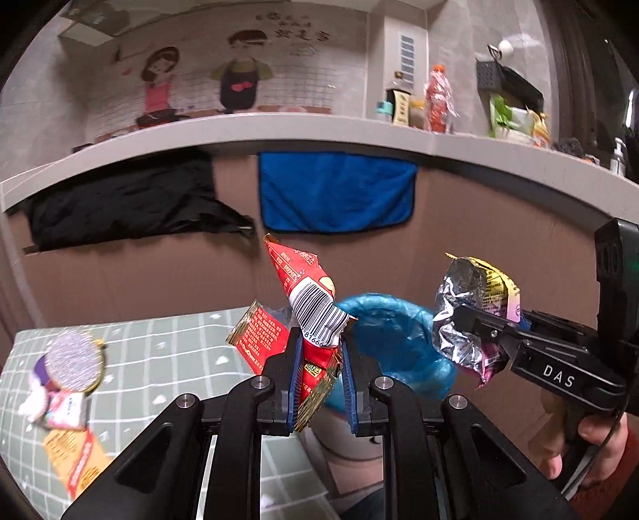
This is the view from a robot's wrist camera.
Could you estimate how far point (215,385) is from the camera? Roughly 10.5 inches
point (171,330) further than 7 inches from cam Yes
Give me the depth of point (275,129). Roughly 15.7 inches
How far into the scene is point (397,215), counting from the camera? Roughly 21.6 inches
Which is farther away in this picture, point (476,338) or point (173,294)? Point (173,294)
i need the depth for point (355,307) Roughly 17.6 inches
How far are point (215,385) and point (397,215) from each other? Roughly 19.9 inches
